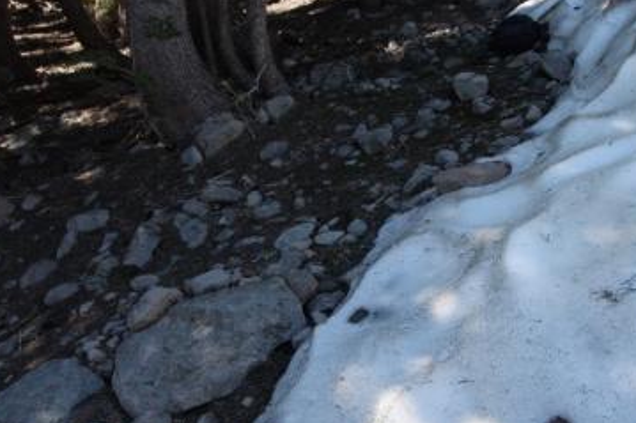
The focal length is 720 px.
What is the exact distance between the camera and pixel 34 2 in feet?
56.3

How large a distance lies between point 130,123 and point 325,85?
188 centimetres

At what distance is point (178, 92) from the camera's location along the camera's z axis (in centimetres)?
586

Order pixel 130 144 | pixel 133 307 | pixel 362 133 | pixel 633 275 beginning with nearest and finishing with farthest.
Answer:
pixel 633 275 → pixel 133 307 → pixel 362 133 → pixel 130 144

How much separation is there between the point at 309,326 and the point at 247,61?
13.7 feet

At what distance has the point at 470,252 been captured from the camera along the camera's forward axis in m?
3.16

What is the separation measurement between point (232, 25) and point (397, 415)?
5.40m

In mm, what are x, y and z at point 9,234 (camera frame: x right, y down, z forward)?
(-2204, 186, 5541)

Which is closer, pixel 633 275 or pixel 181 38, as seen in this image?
pixel 633 275

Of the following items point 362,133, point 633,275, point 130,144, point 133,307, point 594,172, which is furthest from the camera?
point 130,144

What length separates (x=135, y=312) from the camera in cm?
388

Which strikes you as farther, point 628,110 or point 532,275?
point 628,110

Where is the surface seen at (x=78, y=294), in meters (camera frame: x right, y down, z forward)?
(-1.40, 0.51, 4.46)

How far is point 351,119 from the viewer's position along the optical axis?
5538 millimetres

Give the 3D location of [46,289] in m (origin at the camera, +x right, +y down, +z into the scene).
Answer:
(-1.66, 0.50, 4.69)

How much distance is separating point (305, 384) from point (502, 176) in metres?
1.65

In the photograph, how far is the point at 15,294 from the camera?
4.80 meters

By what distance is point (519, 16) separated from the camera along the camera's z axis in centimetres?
592

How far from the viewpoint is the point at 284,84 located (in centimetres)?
631

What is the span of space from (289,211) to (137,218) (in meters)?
1.15

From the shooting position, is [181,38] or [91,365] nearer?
[91,365]

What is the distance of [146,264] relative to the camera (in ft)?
14.7

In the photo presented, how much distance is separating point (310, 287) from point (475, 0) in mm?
5136
